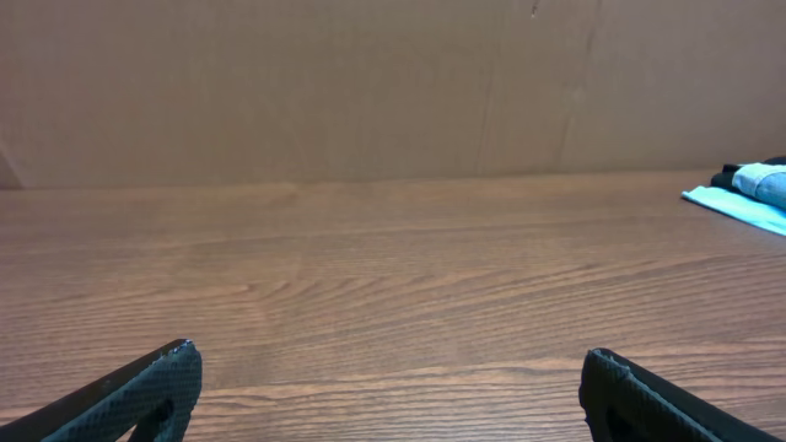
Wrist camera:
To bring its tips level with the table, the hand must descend 0.174 m.
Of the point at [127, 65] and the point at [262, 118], the point at [127, 65] is higher.
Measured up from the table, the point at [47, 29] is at 0.211 m.
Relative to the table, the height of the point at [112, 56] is 0.181 m.
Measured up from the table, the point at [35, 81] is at 0.152 m.
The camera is 0.250 m above the table.
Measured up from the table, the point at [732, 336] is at 0.000 m.
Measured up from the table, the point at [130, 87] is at 0.144 m.
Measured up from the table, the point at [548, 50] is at 0.193 m.
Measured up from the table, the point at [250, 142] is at 0.066 m.
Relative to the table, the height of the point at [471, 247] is 0.000 m.
